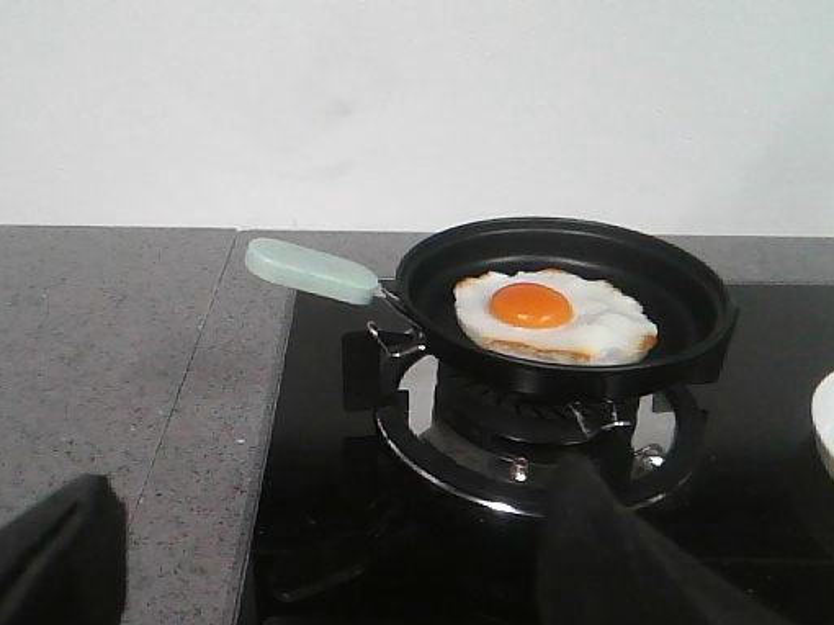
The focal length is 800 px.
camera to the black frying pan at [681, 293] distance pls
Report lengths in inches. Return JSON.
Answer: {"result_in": 17.2}
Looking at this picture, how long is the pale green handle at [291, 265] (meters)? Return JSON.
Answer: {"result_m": 0.064}
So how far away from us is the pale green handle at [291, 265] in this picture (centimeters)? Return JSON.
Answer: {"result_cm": 36.6}
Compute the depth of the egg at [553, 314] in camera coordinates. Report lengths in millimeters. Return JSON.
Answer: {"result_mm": 410}
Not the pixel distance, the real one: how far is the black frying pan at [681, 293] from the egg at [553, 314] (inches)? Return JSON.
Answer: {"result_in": 3.2}
